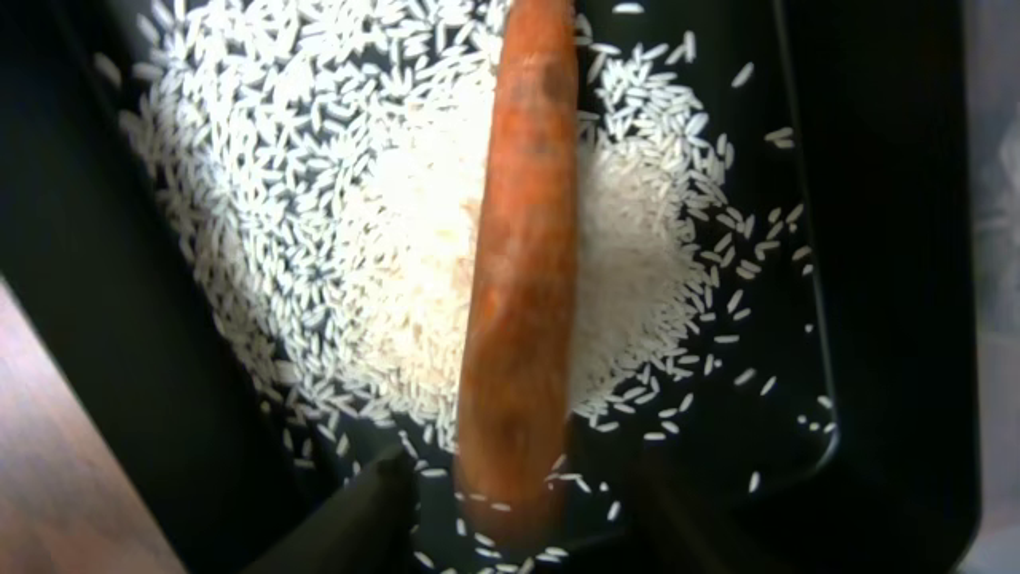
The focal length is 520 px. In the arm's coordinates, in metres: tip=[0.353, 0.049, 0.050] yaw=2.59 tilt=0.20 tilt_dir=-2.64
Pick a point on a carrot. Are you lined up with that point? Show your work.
Carrot: at (515, 373)
Going straight down, the gripper lands at: (496, 387)
Error right in the picture ≈ 0.004 m
Error up in the picture ≈ 0.003 m
Picture right, in the arm's axes = (cos(yaw), sin(yaw)) = (cos(2.59), sin(2.59)) = (-0.852, 0.524)
Picture up, in the arm's axes = (-sin(yaw), cos(yaw)) = (-0.524, -0.852)
Move = error right × picture right + error up × picture up = 0.004 × (-0.852, 0.524) + 0.003 × (-0.524, -0.852) = (-0.005, 0.000) m
Goal = tip + move = (0.353, 0.049) + (-0.005, 0.000) = (0.348, 0.049) m
Length of the move = √((-0.005)² + 0.000²) = 0.005 m
Lined up (within 0.02 m)? 0.005 < 0.02, so yes
